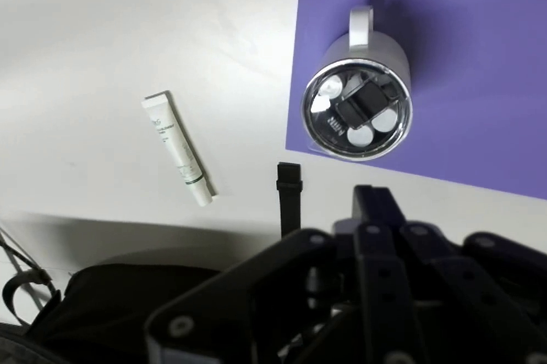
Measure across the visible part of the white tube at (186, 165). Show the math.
Real size: about 14.3 cm
Opposite edges: (152, 96), (206, 204)
Apparent size = sqrt((206 - 152)^2 + (204 - 96)^2) = 121 px
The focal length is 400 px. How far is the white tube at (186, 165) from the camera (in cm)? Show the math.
Distance from the camera = focal length * real size / apparent size = 400 * 14.3 / 121 = 47.3 cm
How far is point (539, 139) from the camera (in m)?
0.391
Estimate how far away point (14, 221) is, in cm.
62.8
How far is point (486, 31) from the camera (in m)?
0.352
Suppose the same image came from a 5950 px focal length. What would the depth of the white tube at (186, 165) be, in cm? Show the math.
Distance from the camera = focal length * real size / apparent size = 5950 * 14.3 / 121 = 703.2 cm
